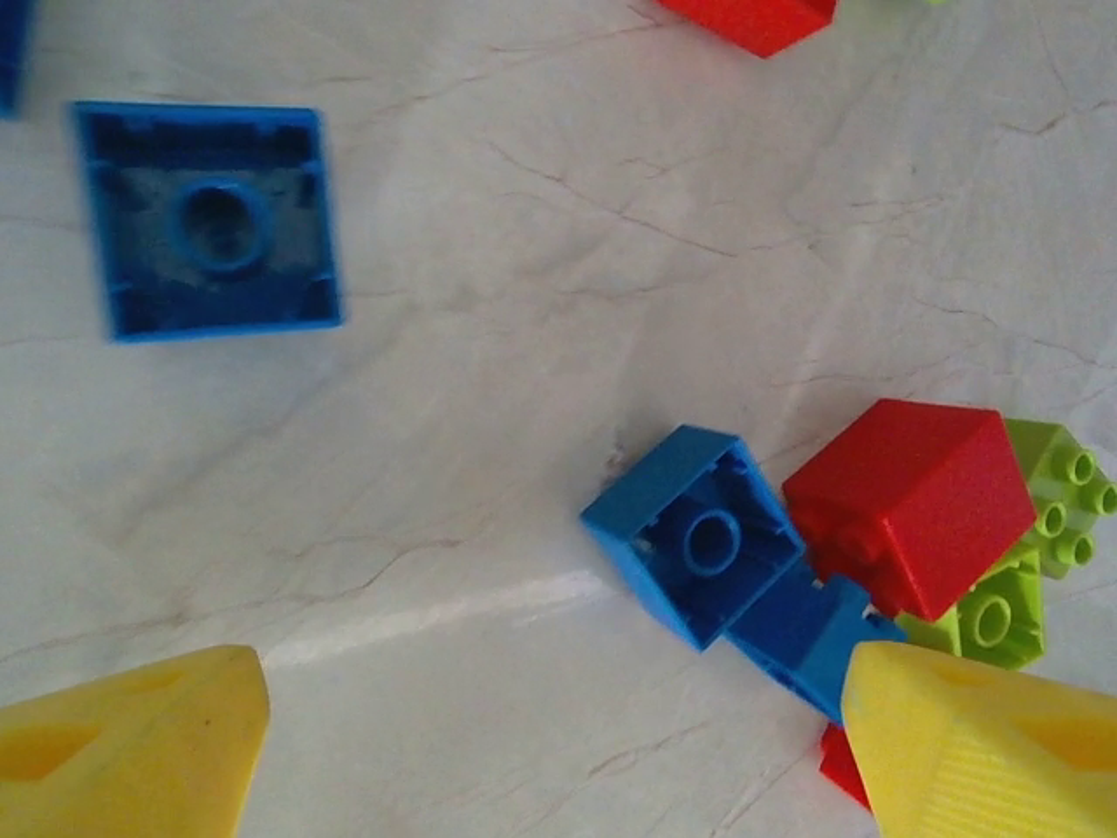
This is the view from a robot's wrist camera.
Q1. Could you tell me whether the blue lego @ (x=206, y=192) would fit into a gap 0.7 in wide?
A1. No.

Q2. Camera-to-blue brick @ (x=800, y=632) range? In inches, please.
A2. Around 5.6 in.

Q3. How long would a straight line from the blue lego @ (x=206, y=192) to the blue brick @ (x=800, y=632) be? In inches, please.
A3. 5.3 in

